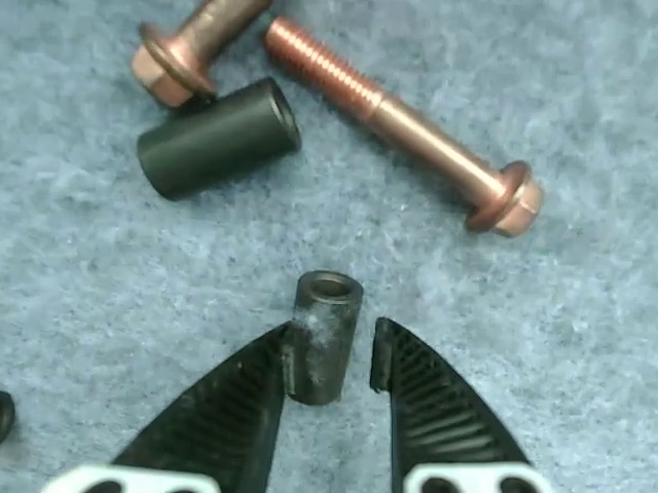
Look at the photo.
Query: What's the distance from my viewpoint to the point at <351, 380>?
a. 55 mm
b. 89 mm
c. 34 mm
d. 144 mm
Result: d
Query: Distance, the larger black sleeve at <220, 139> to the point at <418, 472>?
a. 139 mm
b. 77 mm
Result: b
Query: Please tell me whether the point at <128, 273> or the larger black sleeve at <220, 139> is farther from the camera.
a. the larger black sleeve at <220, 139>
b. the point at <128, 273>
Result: b
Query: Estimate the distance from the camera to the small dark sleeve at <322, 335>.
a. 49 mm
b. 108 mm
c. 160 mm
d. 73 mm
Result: b
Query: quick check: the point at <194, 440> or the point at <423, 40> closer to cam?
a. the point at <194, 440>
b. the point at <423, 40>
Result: a
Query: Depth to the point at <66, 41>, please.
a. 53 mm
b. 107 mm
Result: b
